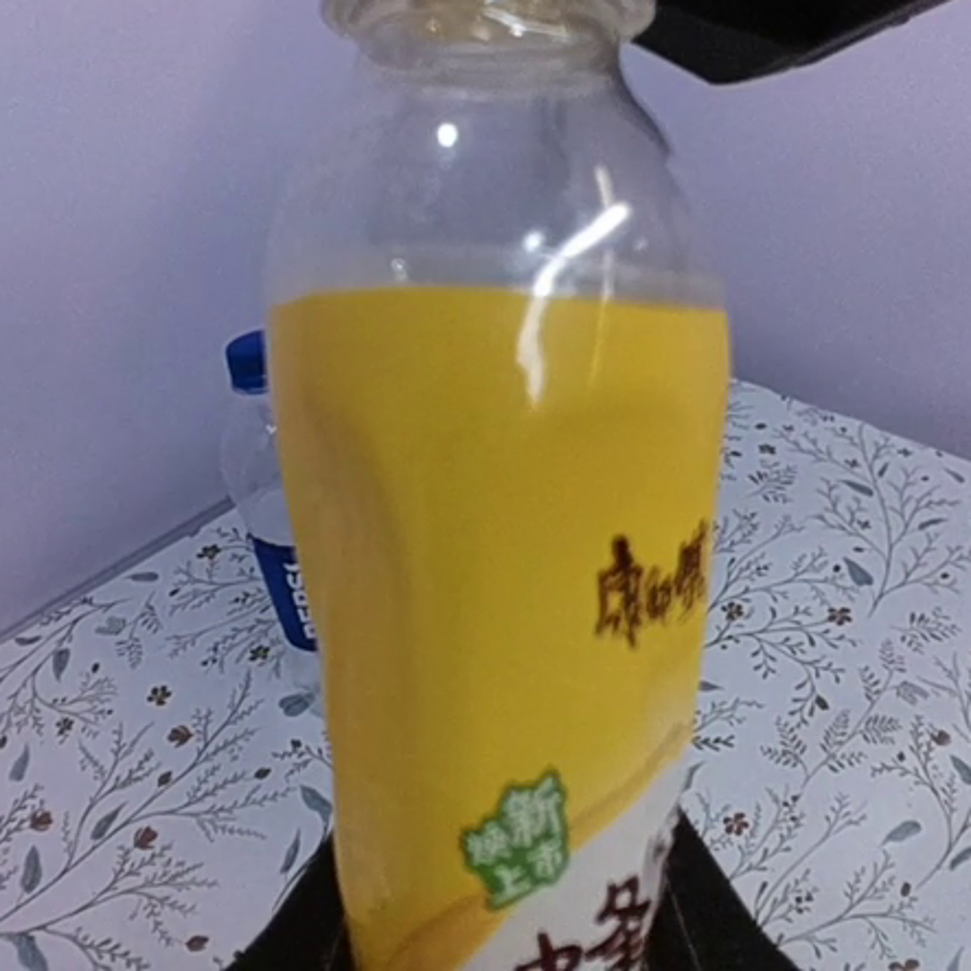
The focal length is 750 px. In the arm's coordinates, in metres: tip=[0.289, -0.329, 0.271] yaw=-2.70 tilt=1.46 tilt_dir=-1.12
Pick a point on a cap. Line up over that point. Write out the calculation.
Cap: at (246, 367)
Going straight down, the gripper lands at: (512, 814)
Error right in the image ≈ -0.120 m
Error up in the image ≈ 0.229 m
Image right, in the arm's axes = (cos(yaw), sin(yaw)) = (cos(-2.70), sin(-2.70)) = (-0.904, -0.427)
Image up, in the arm's axes = (-sin(yaw), cos(yaw)) = (0.427, -0.904)
Move = error right * image right + error up * image up = -0.120 * (-0.904, -0.427) + 0.229 * (0.427, -0.904) = (0.206, -0.156) m
Goal = tip + move = (0.289, -0.329) + (0.206, -0.156) = (0.495, -0.485) m
Distance to move = sqrt(0.206^2 + (-0.156)^2) = 0.258 m
Lined up before moving (within 0.02 m)? 0.258 >= 0.02, so no
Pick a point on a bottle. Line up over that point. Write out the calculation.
Bottle: at (500, 325)
Going straight down, the gripper lands at: (512, 814)
Error right in the image ≈ 0.001 m
Error up in the image ≈ -0.009 m (as if seen from straight overhead; perspective puts the point's pixel above the landing spot)
Image right, in the arm's axes = (cos(yaw), sin(yaw)) = (cos(-2.70), sin(-2.70)) = (-0.904, -0.427)
Image up, in the arm's axes = (-sin(yaw), cos(yaw)) = (0.427, -0.904)
Move = error right * image right + error up * image up = 0.001 * (-0.904, -0.427) + (-0.009) * (0.427, -0.904) = (-0.005, 0.008) m
Goal = tip + move = (0.289, -0.329) + (-0.005, 0.008) = (0.284, -0.321) m
Distance to move = sqrt((-0.005)^2 + 0.008^2) = 0.009 m
Lined up before moving (within 0.02 m)? 0.009 < 0.02, so yes
